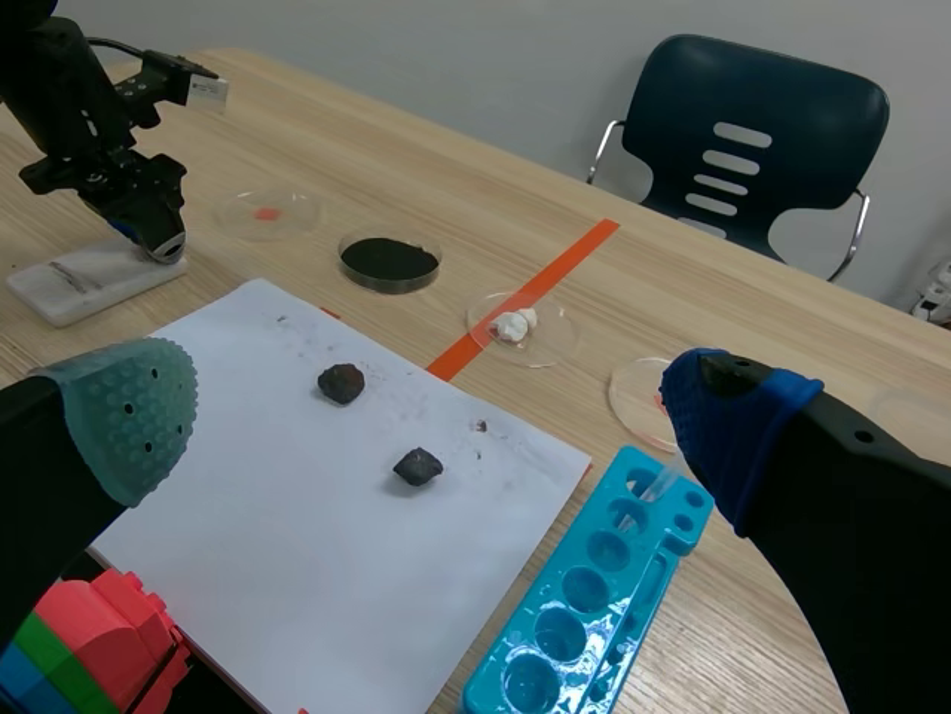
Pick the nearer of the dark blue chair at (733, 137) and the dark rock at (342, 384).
dark rock
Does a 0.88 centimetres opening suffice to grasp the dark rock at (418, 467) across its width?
No.
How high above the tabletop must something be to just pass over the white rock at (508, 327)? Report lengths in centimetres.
1.5
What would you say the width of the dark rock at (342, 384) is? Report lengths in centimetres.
2.7
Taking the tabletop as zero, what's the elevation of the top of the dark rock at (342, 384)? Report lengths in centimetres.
1.8
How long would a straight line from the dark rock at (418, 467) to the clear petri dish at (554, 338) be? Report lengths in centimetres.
18.0
